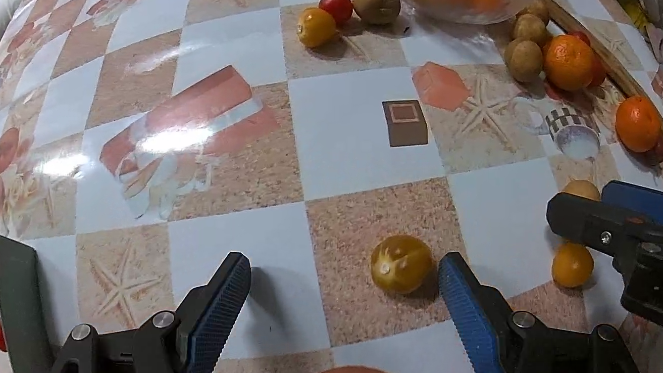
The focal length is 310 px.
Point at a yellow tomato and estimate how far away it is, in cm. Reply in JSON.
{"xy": [402, 265], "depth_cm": 10.7}
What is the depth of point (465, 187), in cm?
13.9
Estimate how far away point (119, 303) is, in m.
0.11
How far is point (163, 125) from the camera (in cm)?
14.4
